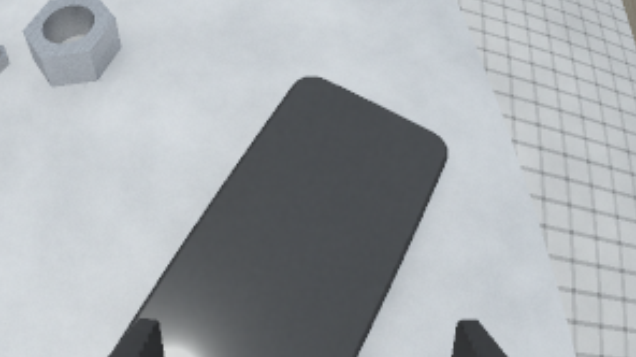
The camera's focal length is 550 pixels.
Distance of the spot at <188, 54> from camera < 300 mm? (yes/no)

yes

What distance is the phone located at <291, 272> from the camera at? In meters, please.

approximately 0.194 m

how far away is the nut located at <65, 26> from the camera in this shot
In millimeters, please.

approximately 237 mm

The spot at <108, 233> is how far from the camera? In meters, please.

approximately 0.199 m

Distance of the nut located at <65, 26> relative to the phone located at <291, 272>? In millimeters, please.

approximately 160 mm

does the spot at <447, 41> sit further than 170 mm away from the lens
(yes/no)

yes

